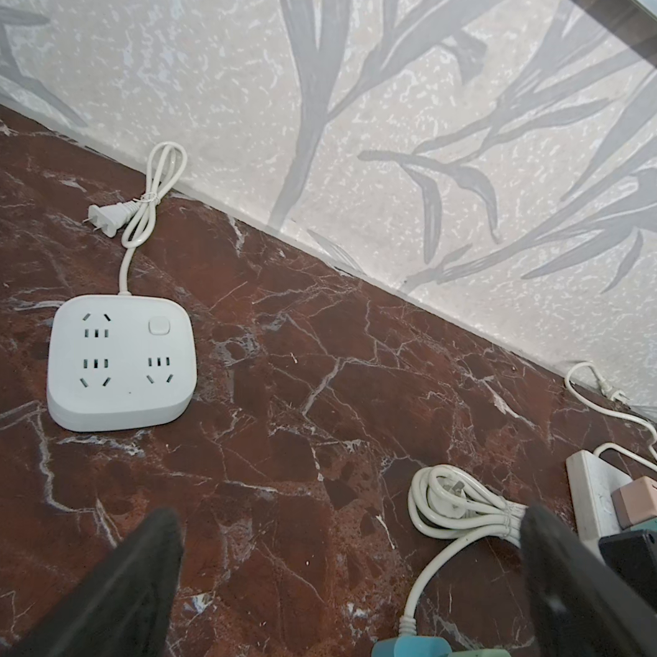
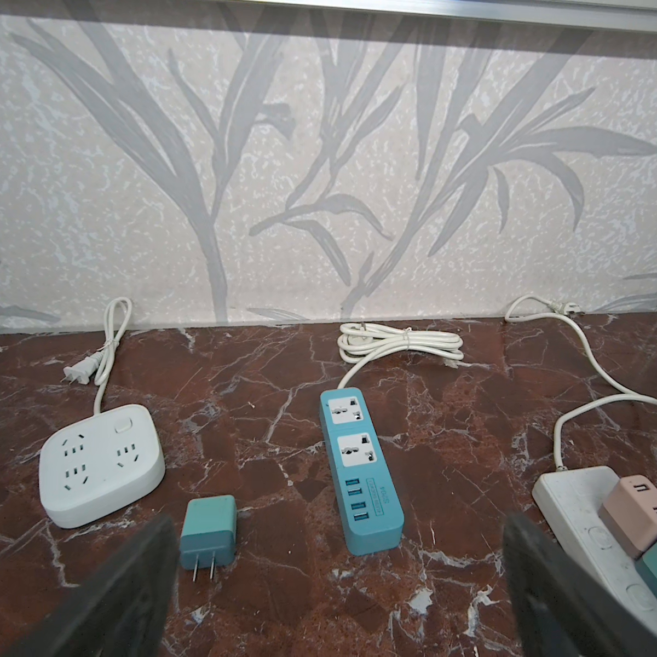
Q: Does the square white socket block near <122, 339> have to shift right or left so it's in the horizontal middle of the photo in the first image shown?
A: right
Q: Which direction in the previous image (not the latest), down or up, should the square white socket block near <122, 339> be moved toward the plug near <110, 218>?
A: up
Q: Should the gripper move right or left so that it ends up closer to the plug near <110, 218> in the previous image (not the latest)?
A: left
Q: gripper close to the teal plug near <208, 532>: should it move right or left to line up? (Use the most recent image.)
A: left
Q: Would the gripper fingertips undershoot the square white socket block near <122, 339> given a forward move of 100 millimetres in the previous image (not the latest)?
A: yes
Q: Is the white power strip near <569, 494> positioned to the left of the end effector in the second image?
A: no
